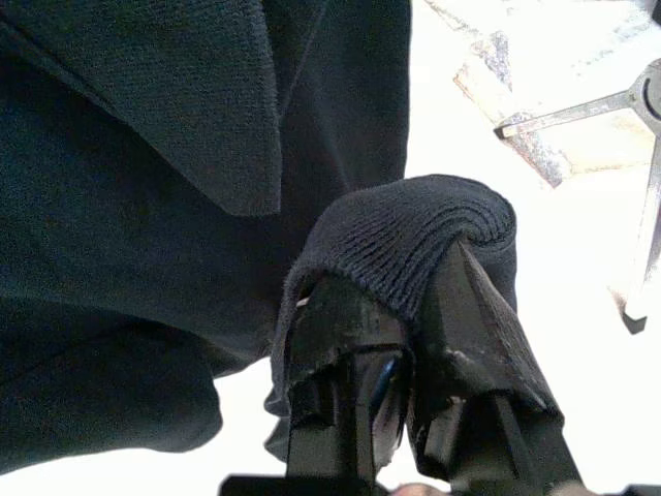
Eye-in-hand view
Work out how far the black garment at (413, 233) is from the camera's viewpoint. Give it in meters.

0.070 meters

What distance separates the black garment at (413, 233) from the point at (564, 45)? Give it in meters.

1.031 meters

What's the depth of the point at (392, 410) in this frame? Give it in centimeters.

6.2 centimeters

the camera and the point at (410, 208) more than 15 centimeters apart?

no

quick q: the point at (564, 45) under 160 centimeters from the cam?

yes

